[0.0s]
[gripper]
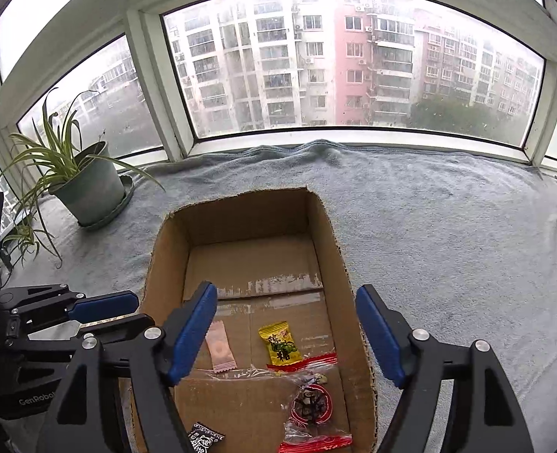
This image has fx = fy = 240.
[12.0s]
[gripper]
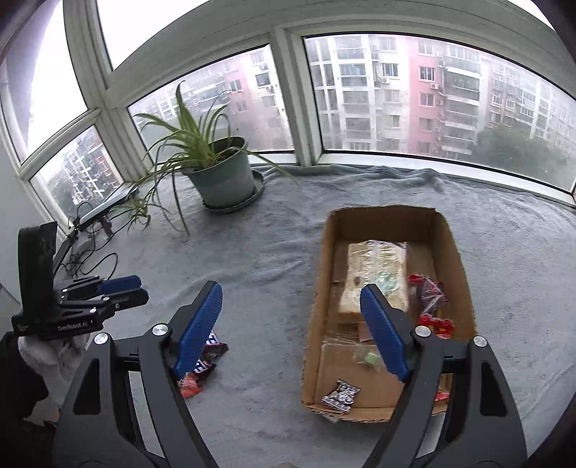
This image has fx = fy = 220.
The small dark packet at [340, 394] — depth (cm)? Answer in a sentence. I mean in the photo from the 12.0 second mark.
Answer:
From the lens, the small dark packet at [340, 394] is about 16.4 cm away.
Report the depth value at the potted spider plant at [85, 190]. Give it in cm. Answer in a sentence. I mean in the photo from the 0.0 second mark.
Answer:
The potted spider plant at [85, 190] sits 29.5 cm from the camera.
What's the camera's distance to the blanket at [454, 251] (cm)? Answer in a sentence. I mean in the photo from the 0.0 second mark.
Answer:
The blanket at [454, 251] sits 23.4 cm from the camera.
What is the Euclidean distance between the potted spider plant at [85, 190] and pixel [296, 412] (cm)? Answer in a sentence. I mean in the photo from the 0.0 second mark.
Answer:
The distance from the potted spider plant at [85, 190] to pixel [296, 412] is 42.4 cm.
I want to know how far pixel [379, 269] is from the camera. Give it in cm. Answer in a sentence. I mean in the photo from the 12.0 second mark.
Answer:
The camera is separated from pixel [379, 269] by 24.2 cm.
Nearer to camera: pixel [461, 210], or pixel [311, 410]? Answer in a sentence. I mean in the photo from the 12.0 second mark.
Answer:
Depth-wise, of pixel [461, 210] and pixel [311, 410], the nearer is pixel [311, 410].
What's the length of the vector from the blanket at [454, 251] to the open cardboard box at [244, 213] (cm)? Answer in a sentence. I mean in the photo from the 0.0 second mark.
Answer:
The distance of the blanket at [454, 251] from the open cardboard box at [244, 213] is about 26.3 cm.
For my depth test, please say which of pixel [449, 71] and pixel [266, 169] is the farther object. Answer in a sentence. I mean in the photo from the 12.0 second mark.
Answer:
Looking at pixel [449, 71] and pixel [266, 169], the one further back is pixel [266, 169].
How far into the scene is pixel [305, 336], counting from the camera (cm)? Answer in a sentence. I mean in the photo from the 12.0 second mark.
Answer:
The camera is separated from pixel [305, 336] by 25.1 cm.
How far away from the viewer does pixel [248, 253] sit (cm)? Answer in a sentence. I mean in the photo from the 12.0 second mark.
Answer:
Pixel [248, 253] has a depth from the camera of 36.8 cm.
